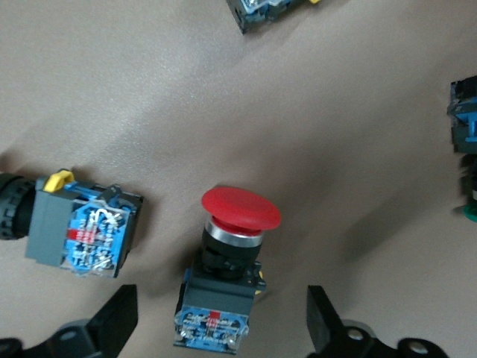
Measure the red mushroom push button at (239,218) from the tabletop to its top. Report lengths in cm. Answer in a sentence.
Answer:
It's 3.0 centimeters tall.
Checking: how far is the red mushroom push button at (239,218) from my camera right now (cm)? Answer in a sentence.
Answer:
I'd estimate 13.0 centimeters.
